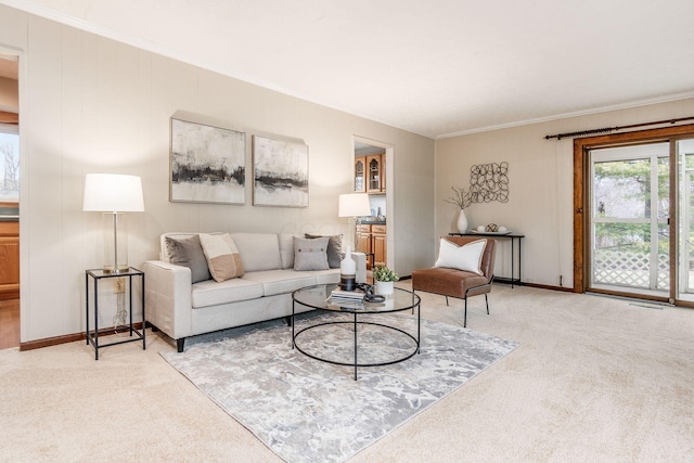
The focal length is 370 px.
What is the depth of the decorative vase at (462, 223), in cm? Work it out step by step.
Edge pixels: (462, 209), (462, 233)
True size ≈ 38.7 cm
Size in the image = 233 - 209 = 24 px
Depth = focal length · true size / size in the image = 370 · 38.7 / 24 = 596.6 cm
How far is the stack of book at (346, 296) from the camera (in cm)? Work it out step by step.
Edge pixels: (328, 296), (364, 296)
True size ≈ 24.9 cm
Size in the image = 364 - 328 = 36 px
Depth = focal length · true size / size in the image = 370 · 24.9 / 36 = 255.9 cm
